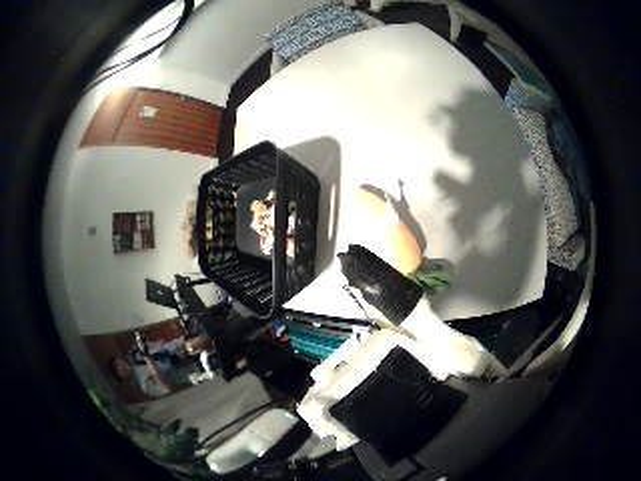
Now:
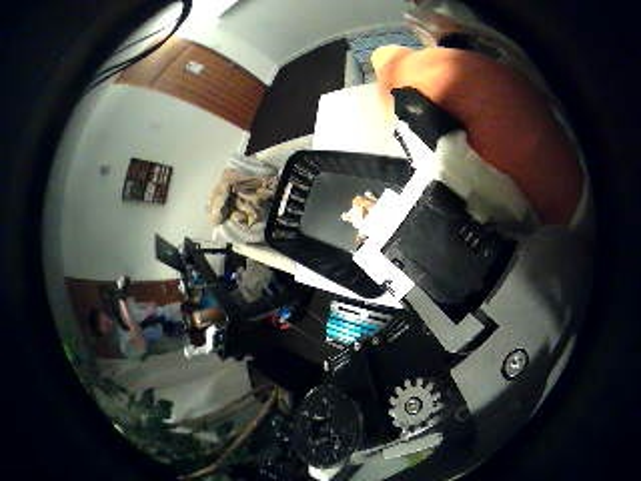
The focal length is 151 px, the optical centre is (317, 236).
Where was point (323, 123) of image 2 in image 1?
[239, 135]
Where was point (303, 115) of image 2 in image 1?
hidden
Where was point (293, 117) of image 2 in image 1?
hidden
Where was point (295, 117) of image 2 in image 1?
hidden
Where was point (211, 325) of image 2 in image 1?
[202, 351]
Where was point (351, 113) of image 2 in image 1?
[258, 115]
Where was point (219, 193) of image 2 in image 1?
[185, 228]
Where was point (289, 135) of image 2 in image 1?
hidden
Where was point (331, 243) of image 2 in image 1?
[261, 255]
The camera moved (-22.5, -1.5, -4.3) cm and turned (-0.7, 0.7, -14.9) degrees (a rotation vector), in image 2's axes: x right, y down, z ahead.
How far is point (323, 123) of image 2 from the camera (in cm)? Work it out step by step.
Match in image 1: (239, 135)
Lens distortion: too large to triangulate
Estimated depth: about 52.2 cm
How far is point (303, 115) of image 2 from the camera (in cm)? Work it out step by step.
Match in image 1: hidden, so can't triangulate
Estimated depth: about 159.8 cm
